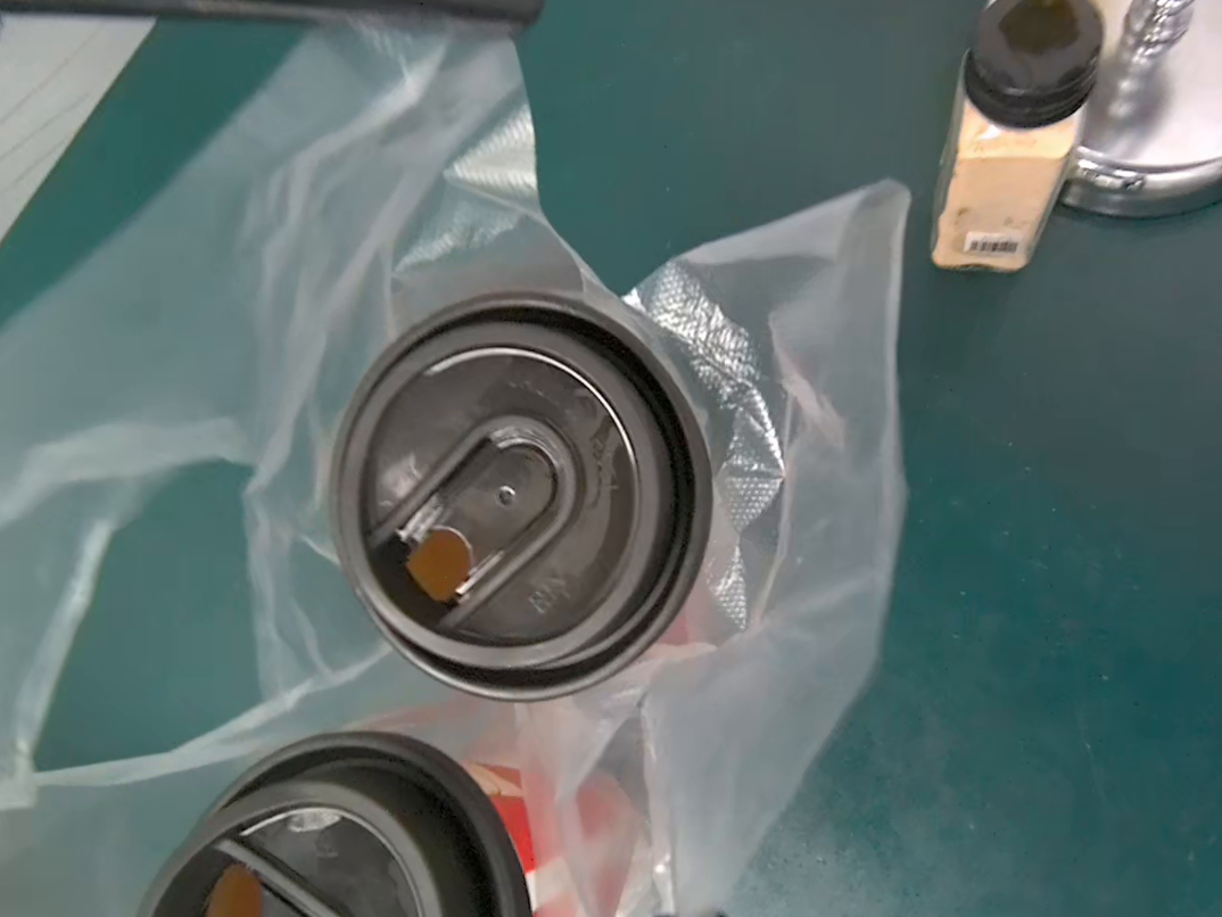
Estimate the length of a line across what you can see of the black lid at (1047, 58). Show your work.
True size: about 4.0 cm
Edge pixels: (974, 41), (1096, 70)
Size in pixels = sqrt((1096 - 974)^2 + (70 - 41)^2) = 125 px
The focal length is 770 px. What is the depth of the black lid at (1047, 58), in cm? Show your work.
Distance from the camera = focal length * true size / size in pixels = 770 * 4.0 / 125 = 24.6 cm
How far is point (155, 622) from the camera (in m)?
0.40
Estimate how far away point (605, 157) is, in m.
0.40
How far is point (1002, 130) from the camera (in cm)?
27.2
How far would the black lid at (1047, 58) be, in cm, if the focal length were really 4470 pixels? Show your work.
Distance from the camera = focal length * true size / size in pixels = 4470 * 4.0 / 125 = 143.0 cm
